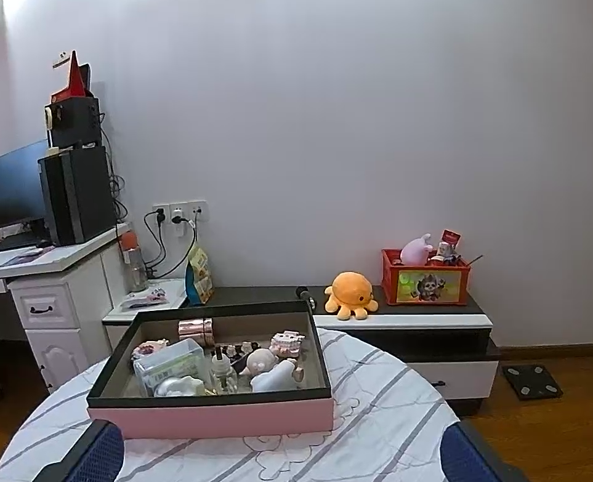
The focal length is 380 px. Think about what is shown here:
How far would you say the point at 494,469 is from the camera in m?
0.071

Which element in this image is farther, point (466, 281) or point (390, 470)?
point (466, 281)

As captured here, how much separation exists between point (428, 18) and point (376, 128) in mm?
567

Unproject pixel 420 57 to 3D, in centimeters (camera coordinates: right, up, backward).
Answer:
(50.7, 77.9, -138.5)

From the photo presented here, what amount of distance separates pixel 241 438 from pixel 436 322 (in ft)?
3.437

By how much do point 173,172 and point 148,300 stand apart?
55.5 centimetres

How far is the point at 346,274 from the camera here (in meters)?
1.357

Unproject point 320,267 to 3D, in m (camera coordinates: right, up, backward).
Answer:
(0.102, -0.112, -1.618)

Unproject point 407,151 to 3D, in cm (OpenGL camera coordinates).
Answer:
(44.8, 37.7, -148.5)

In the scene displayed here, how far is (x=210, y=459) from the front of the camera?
341mm

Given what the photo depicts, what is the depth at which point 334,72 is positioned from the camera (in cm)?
142.7

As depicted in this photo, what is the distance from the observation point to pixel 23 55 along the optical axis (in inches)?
56.09

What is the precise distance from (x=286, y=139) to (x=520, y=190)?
40.63 inches

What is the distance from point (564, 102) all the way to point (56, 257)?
86.60 inches

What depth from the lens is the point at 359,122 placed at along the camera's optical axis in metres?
1.470

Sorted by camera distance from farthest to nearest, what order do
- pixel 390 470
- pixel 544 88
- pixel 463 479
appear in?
pixel 544 88
pixel 390 470
pixel 463 479

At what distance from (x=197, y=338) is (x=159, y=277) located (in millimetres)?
1208

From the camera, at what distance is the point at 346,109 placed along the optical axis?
1461 mm

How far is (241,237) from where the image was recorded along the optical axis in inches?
63.45

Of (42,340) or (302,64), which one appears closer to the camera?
(42,340)

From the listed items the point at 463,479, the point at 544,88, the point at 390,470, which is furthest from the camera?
the point at 544,88

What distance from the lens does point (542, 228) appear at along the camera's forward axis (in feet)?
4.932
